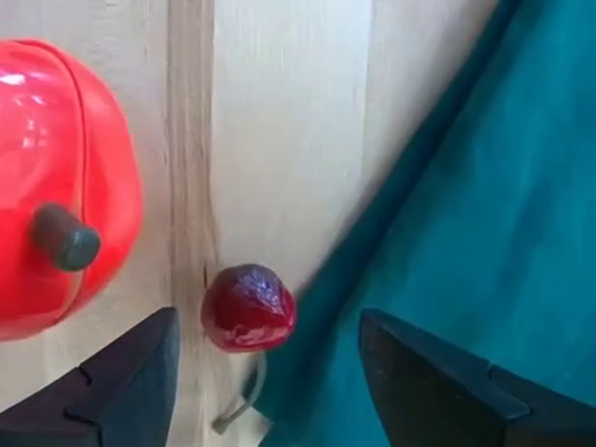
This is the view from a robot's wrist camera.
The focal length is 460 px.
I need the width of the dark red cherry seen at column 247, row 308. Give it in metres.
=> approximately 0.023 m
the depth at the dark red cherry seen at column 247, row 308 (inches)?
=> approximately 4.4 in
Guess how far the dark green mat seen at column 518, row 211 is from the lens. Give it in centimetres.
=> approximately 13.0 cm
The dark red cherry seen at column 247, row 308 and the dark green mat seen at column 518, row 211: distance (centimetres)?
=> approximately 8.4 cm
